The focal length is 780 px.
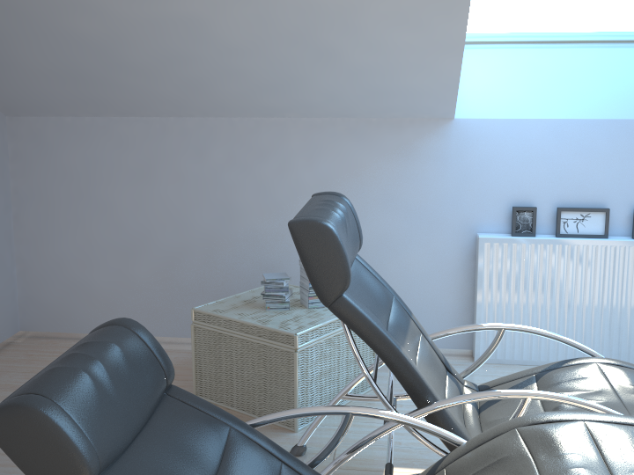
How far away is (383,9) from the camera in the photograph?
364 centimetres

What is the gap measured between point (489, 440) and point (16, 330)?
12.6 feet

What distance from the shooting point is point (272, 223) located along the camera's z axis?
499 cm

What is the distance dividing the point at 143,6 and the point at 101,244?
6.35 feet

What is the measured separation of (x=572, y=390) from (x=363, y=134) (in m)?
2.20

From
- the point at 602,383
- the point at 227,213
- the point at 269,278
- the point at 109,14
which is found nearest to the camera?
the point at 602,383

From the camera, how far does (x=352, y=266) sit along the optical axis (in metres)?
3.27

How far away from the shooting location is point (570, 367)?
3.34m

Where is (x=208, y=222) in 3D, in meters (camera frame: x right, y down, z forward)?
(-0.70, -0.10, 5.04)

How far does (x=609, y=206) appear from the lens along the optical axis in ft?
15.5

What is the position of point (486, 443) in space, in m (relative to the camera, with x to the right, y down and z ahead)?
(0.52, 0.64, 2.43)

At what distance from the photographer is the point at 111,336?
242cm

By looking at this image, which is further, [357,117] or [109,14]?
[357,117]

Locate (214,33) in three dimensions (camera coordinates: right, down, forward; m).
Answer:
(-0.52, -1.04, 3.93)

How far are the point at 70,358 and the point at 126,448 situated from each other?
0.98 feet

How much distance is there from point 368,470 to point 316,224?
4.56 ft

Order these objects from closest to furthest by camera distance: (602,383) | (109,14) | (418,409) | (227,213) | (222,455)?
(222,455) → (418,409) → (602,383) → (109,14) → (227,213)

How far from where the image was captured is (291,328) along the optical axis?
3.92 m

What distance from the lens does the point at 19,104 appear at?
487cm

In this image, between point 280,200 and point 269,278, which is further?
point 280,200

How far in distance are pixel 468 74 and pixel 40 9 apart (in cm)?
252

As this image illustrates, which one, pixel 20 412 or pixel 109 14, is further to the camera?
pixel 109 14

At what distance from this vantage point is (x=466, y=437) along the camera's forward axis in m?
2.84
